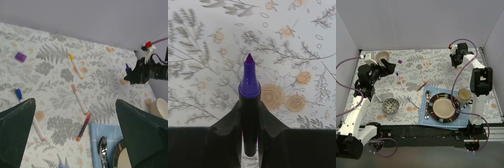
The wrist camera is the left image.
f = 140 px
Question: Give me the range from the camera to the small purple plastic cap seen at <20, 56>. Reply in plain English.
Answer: Roughly 442 mm from the viewpoint.

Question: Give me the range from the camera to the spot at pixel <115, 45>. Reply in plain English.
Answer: Roughly 829 mm from the viewpoint.

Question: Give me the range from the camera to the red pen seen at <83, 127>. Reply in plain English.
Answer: Roughly 458 mm from the viewpoint.

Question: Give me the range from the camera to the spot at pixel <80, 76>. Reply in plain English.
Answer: Roughly 560 mm from the viewpoint.

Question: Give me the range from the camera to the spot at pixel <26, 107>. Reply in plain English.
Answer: Roughly 122 mm from the viewpoint.

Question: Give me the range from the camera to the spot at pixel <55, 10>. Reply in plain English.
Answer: Roughly 514 mm from the viewpoint.

